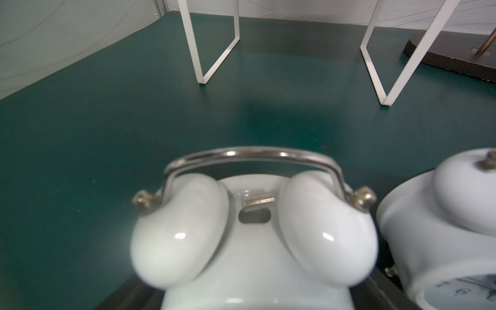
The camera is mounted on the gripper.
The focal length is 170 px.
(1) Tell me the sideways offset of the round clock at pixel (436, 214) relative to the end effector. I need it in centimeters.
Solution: Right by 9.0 cm.
